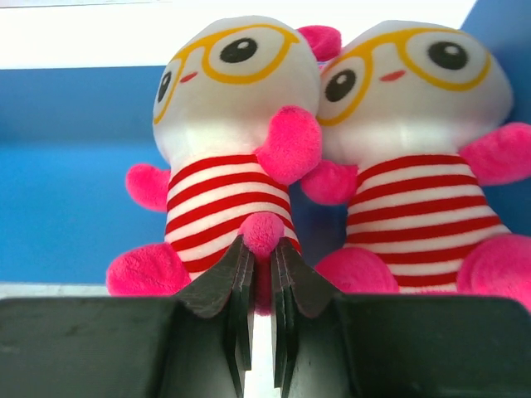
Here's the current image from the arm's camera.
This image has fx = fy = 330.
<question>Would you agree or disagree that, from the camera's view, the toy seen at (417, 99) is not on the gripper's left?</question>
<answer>agree</answer>
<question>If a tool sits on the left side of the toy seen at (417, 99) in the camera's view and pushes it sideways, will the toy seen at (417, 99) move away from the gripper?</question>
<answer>yes</answer>
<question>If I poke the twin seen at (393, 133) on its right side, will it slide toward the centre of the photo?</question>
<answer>yes</answer>
